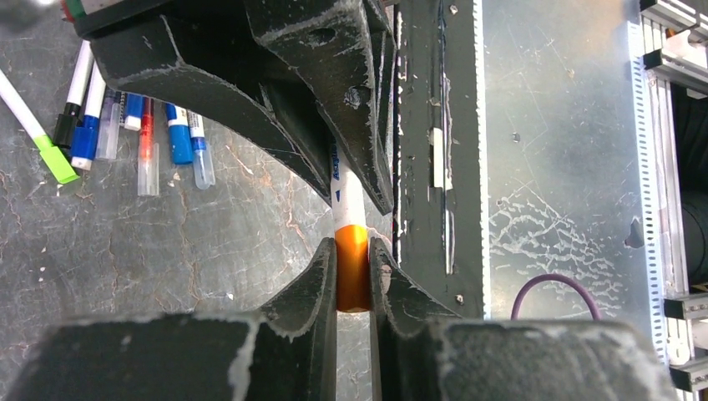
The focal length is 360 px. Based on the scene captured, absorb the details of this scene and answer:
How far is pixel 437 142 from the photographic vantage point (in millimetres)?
419

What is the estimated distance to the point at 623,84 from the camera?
59.6cm

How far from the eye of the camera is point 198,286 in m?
0.30

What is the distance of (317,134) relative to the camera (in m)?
0.14

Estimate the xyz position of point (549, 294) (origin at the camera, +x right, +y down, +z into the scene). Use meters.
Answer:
(0.249, 0.122, 0.470)

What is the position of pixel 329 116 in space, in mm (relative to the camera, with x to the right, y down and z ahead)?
(-10, -27, 114)

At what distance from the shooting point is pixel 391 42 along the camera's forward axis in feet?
0.51

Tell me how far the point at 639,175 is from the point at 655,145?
0.08m

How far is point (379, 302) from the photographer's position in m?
0.09

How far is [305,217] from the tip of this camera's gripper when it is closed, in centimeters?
20.0

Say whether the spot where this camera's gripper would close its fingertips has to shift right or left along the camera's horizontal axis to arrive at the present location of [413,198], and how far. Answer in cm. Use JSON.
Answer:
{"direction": "right", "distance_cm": 6.2}

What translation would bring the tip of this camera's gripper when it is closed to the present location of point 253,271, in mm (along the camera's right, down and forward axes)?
(-92, 43, 169)

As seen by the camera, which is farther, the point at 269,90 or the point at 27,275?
the point at 27,275

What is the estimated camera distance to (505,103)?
1.548 ft

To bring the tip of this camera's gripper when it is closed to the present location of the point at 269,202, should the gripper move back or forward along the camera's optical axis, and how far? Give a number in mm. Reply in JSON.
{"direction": "forward", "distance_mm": 181}

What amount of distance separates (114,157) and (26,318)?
0.13 m

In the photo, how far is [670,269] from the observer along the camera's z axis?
598 millimetres

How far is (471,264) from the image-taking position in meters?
0.42

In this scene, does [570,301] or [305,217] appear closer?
[305,217]

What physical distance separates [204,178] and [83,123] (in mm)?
92

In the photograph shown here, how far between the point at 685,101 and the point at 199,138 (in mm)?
897

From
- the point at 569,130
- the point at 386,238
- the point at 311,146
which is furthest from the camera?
the point at 569,130

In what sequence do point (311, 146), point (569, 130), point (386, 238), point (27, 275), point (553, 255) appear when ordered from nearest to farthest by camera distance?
point (311, 146) → point (27, 275) → point (386, 238) → point (553, 255) → point (569, 130)

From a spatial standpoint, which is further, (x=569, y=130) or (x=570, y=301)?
(x=569, y=130)

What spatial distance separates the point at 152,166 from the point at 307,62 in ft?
0.82

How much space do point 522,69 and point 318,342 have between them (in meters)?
0.53

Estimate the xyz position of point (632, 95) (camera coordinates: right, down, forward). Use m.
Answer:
(0.463, -0.180, 0.606)
